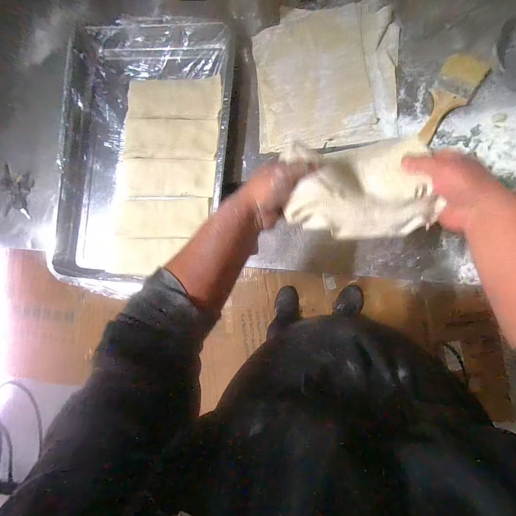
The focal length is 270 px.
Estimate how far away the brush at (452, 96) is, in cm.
53.5
